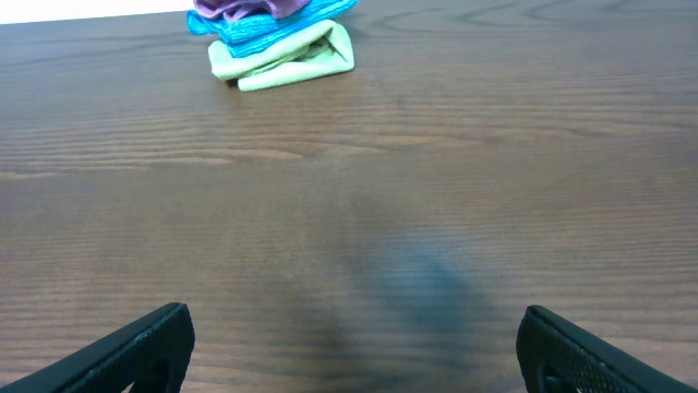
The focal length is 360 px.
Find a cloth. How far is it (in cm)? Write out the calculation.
Pixel: (311, 55)
Edges: (211, 70), (350, 44)
Size in the image = √((350 - 211)² + (70 - 44)²) = 141 px
Physical size ≈ 14.8 cm
Distance = focal length × physical size / size in the image = 360 × 14.8 / 141 = 37.8 cm
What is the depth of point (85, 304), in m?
0.234
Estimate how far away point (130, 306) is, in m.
0.232
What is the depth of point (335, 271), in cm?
24.0
